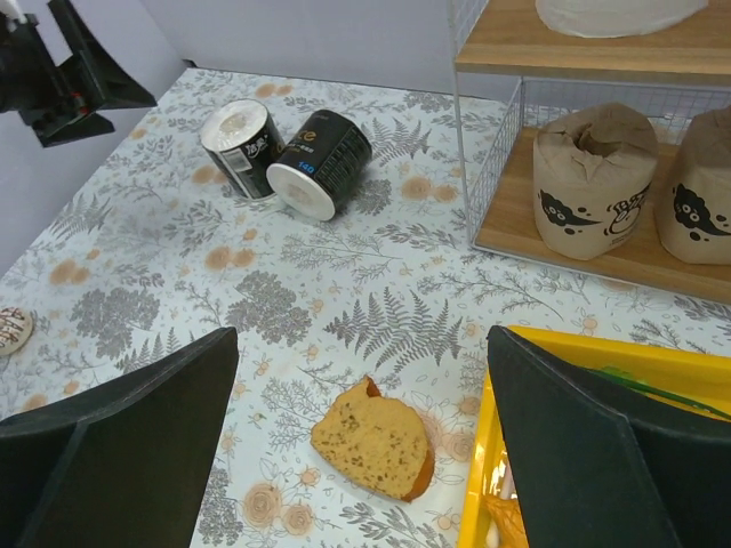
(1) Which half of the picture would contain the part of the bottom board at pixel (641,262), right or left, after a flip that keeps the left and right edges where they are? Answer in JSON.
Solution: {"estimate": "right"}
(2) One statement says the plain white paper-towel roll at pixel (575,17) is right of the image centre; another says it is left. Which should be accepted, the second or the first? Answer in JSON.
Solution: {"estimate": "the first"}
